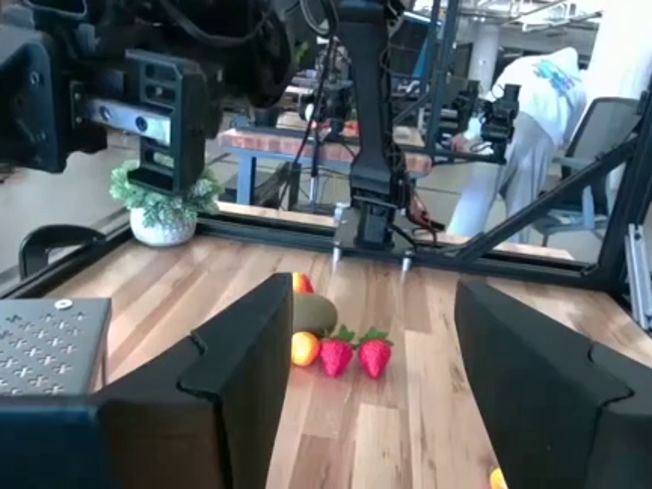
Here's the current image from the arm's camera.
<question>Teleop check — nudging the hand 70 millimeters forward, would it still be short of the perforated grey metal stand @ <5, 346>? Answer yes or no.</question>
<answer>Yes.</answer>
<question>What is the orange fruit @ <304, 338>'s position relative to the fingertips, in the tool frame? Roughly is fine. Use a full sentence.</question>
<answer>Your fingertips get to the orange fruit @ <304, 338> if you move the hand 39 millimeters left, 219 millimeters down and 318 millimeters forward.</answer>
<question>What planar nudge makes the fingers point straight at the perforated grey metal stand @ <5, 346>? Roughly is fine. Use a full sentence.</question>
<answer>To point right at the perforated grey metal stand @ <5, 346>, I need to shift 173 millimeters left and 85 millimeters down.</answer>
